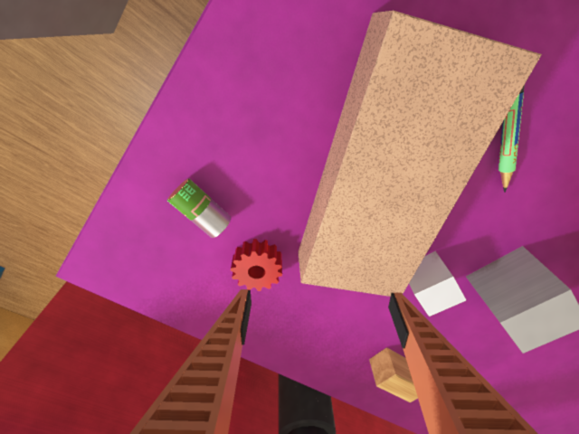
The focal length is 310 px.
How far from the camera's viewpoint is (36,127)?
109.1 centimetres

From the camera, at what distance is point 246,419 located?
23.14 inches

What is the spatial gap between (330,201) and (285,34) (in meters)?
0.121

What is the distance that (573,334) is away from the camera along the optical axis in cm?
40.3

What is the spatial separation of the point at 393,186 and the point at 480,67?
89 mm

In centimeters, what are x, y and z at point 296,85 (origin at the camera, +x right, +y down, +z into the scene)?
(0.5, -9.9, 23.4)

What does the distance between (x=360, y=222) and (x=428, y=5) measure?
156 millimetres

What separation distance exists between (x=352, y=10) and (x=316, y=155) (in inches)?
4.13

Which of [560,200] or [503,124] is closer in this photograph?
[503,124]

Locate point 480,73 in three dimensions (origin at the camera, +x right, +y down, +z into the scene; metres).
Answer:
(0.117, -0.088, 0.191)

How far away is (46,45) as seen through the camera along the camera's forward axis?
964mm

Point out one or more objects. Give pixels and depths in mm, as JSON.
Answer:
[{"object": "gear", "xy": [257, 258], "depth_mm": 293}, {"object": "cube", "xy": [435, 285], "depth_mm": 295}, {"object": "battery", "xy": [199, 208], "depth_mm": 259}, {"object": "block", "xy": [393, 374], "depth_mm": 374}, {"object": "box", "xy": [405, 148], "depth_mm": 215}, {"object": "marker", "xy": [510, 140], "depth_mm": 251}]

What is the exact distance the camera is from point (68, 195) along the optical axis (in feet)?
4.049

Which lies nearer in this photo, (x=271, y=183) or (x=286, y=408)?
(x=271, y=183)

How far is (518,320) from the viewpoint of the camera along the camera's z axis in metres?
0.289

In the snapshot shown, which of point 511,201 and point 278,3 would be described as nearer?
point 278,3

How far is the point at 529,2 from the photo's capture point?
212 millimetres

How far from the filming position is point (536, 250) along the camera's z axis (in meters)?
0.327
